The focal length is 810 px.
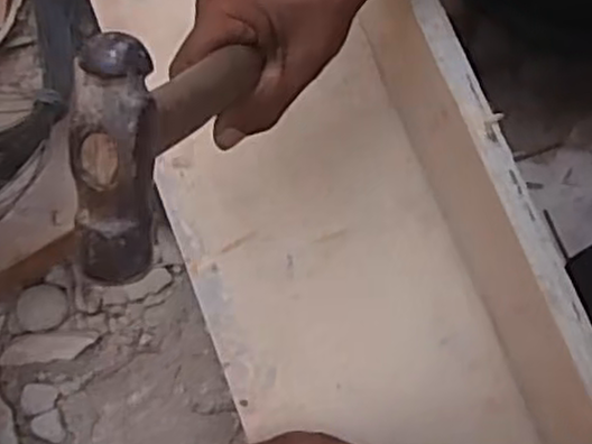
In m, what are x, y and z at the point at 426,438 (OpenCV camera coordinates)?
(0.087, 0.141, 0.531)

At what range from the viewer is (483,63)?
2.089 ft

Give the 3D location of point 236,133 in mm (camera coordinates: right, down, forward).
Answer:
(-31, -48, 430)

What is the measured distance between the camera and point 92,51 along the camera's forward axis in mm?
241

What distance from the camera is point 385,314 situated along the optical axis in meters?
0.553

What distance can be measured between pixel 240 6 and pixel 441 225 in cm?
23.1

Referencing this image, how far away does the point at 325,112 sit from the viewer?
57.9cm

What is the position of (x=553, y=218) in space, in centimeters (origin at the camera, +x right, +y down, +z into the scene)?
(19.9, -0.4, 61.3)

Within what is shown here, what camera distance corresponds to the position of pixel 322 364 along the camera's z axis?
1.785ft

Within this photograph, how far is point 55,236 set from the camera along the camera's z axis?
0.581 meters

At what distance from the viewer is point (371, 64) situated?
585mm

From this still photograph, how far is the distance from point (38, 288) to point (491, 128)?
0.363m

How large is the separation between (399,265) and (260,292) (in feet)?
0.319

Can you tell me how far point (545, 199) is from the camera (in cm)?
61.9

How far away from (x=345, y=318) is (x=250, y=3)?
9.36 inches

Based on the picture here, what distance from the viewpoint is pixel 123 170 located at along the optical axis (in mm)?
250
